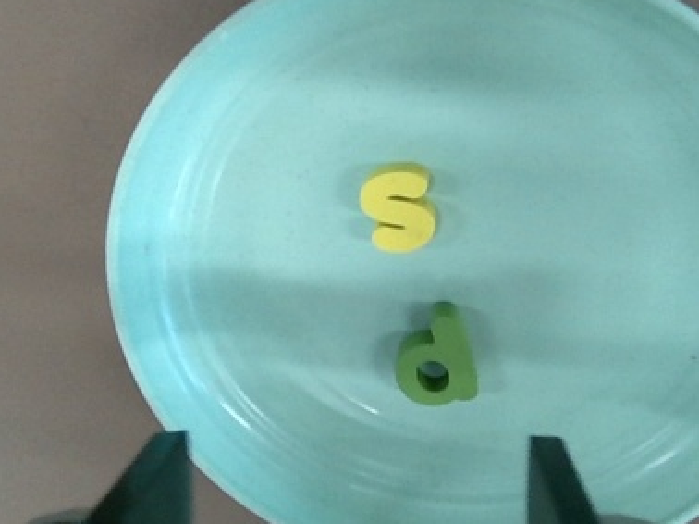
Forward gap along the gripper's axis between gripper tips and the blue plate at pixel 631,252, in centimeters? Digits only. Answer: 4.9
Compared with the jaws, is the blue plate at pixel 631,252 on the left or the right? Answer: right
